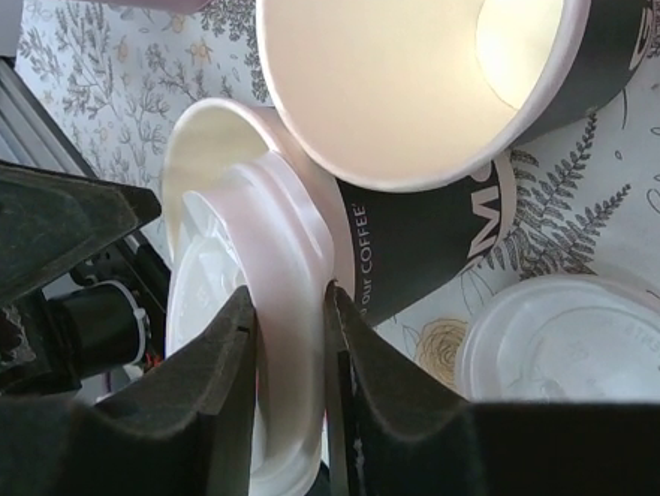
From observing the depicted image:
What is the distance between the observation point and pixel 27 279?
156 millimetres

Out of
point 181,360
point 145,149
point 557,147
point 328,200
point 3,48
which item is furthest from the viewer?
point 3,48

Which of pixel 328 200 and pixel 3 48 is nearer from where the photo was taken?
pixel 328 200

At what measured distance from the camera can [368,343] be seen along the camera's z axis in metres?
0.104

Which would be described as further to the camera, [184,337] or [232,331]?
[184,337]

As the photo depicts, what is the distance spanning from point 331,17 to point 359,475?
0.438 ft

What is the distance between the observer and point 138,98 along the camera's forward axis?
39.4cm

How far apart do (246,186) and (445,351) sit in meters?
0.158

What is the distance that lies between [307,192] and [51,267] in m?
0.073

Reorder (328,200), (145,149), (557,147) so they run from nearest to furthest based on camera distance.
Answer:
(328,200) < (557,147) < (145,149)

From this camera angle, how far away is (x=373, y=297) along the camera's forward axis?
6.93 inches

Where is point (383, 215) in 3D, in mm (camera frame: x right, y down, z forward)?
(15, -10, 170)

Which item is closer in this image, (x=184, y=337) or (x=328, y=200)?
(x=328, y=200)

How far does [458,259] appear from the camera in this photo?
0.677ft

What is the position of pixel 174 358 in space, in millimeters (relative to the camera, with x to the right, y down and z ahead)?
(-26, 18, 96)

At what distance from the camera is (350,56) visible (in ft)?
0.569

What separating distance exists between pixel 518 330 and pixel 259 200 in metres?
0.140

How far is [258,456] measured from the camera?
0.140 m

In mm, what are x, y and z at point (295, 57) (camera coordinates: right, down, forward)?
(-10, -53, 161)

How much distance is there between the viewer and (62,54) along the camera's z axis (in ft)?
1.494

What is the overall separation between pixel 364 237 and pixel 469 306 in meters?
0.109

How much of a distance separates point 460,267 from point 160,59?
25.5 cm

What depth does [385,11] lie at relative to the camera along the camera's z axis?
0.591 feet
